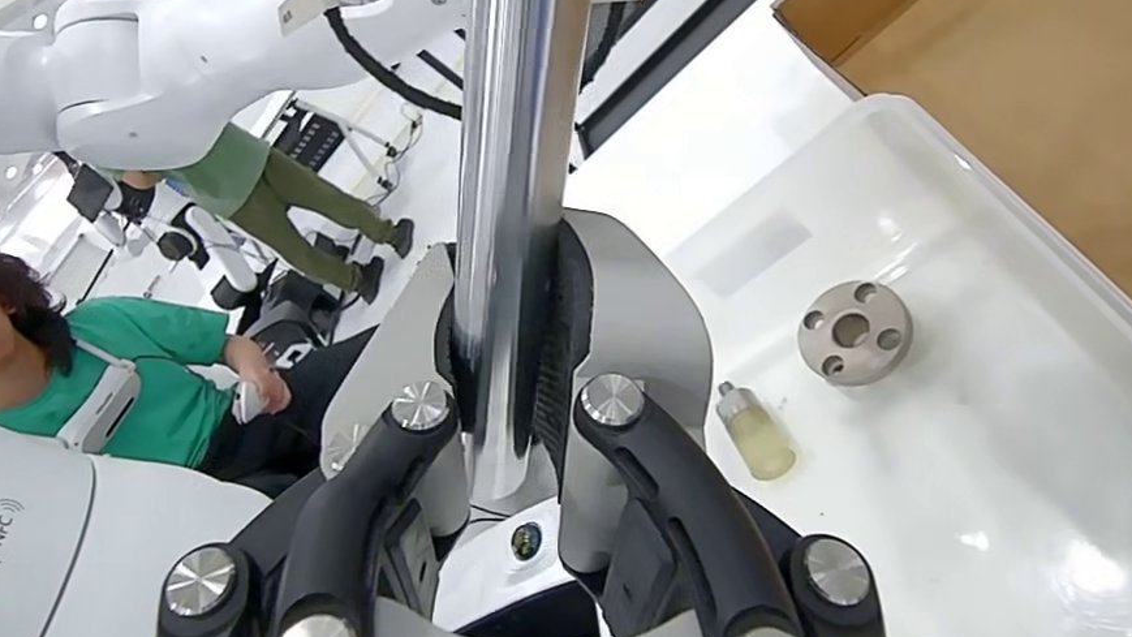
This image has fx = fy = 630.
Question: Assuming grippers parked at each side edge of the image and the closer one picks things up, will the right gripper pick up the grey flanged cylinder located at (856, 327)?
(1) no
(2) yes
Answer: 2

Question: To move the grey flanged cylinder located at (856, 327) farther from the frame's centre, would a left or right pan of the camera help?
(1) right
(2) left
Answer: 2

